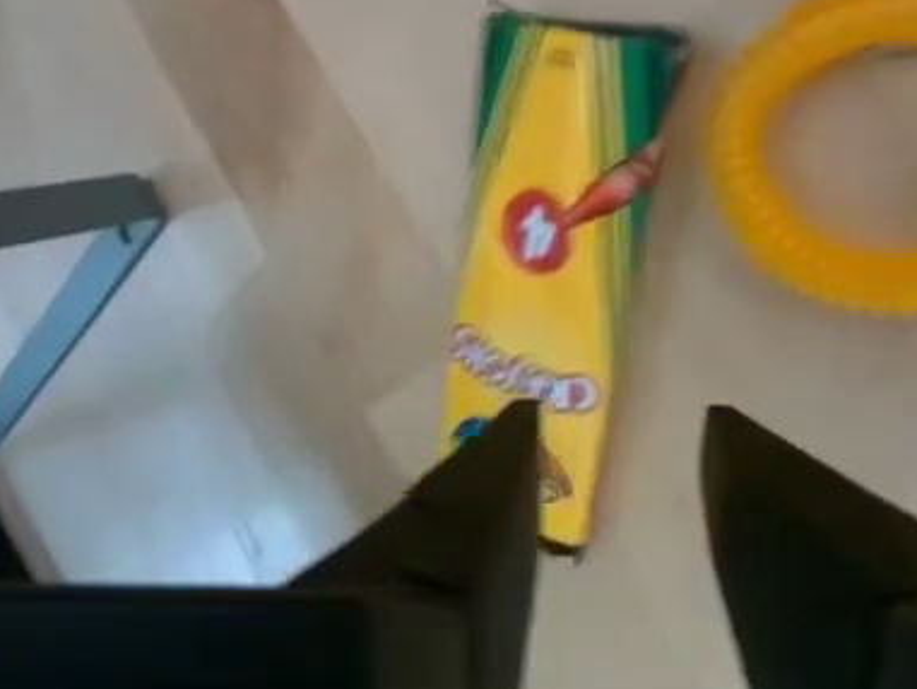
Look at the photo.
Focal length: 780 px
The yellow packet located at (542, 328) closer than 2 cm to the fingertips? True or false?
False.
